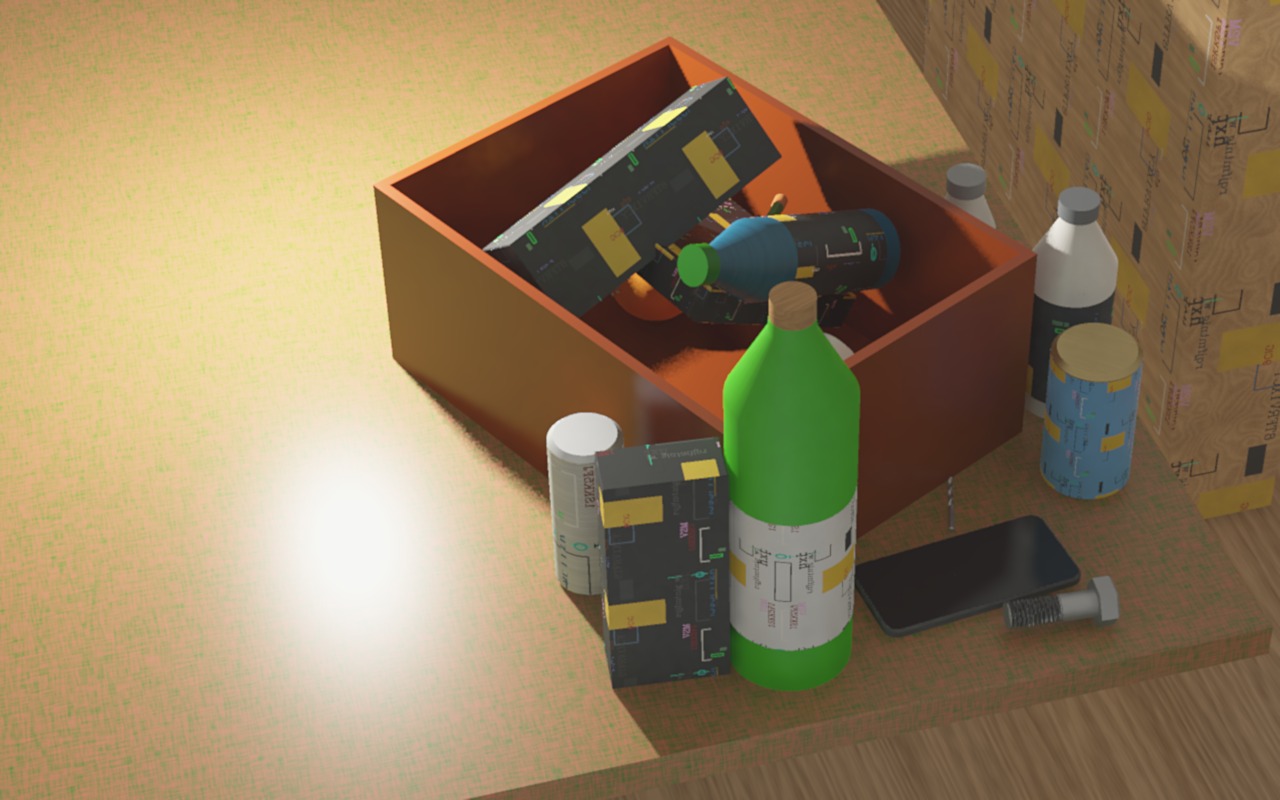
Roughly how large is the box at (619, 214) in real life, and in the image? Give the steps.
Real span ≈ 21.8 cm
Edges: (530, 283), (752, 112)
Span in pixels = √((752 − 530)² + (283 − 112)²) = 280 px
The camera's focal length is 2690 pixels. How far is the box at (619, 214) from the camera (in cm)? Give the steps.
Depth = focal length × real span / span in pixels = 2690 × 21.8 / 280 = 209.4 cm
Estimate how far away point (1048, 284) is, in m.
1.99
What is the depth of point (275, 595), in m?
1.94
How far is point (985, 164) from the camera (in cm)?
365.7
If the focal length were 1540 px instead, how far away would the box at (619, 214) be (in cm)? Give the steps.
Depth = focal length × real span / span in pixels = 1540 × 21.8 / 280 = 119.9 cm
